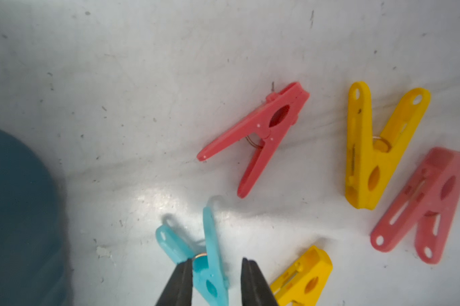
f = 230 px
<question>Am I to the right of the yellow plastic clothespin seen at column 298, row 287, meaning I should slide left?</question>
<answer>No.</answer>
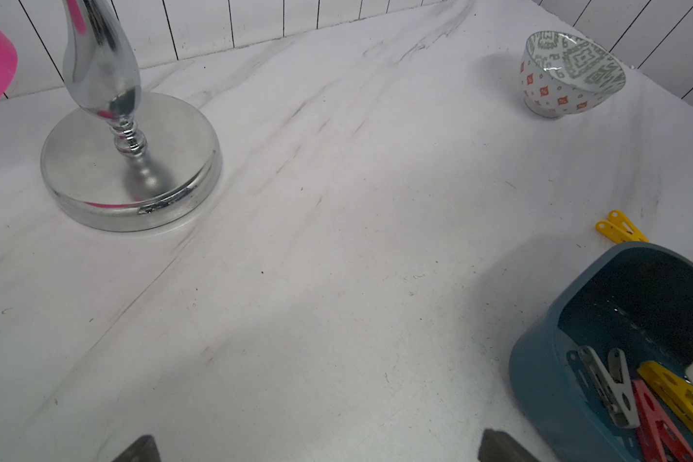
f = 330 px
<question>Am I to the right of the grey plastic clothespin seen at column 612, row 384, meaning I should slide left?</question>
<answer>No.</answer>
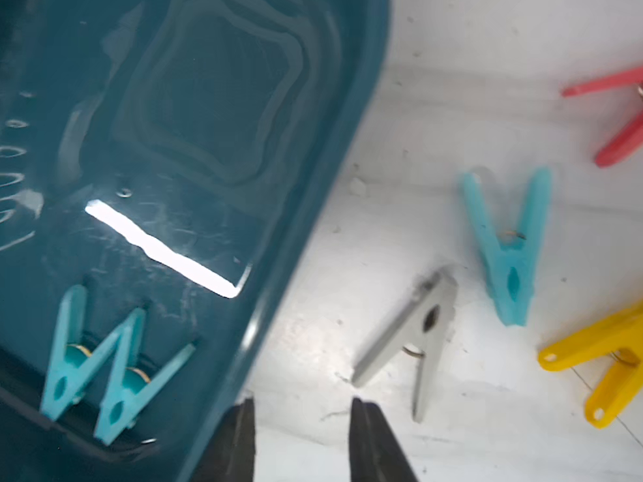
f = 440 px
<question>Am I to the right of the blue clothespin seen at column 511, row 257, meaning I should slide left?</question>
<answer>No.</answer>
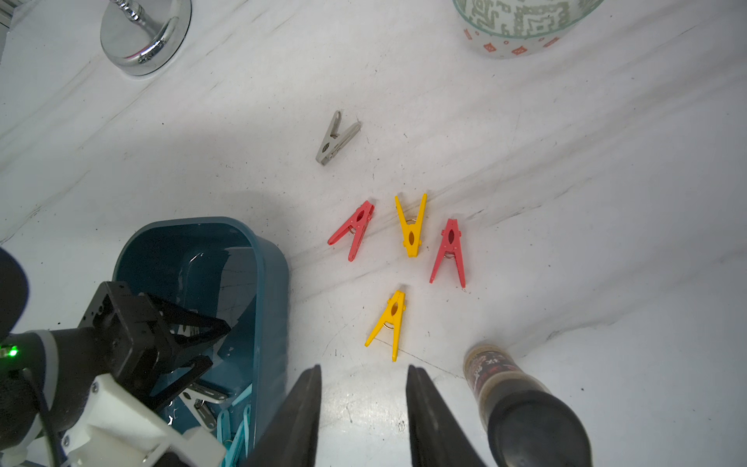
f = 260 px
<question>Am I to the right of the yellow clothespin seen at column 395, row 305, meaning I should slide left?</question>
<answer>No.</answer>
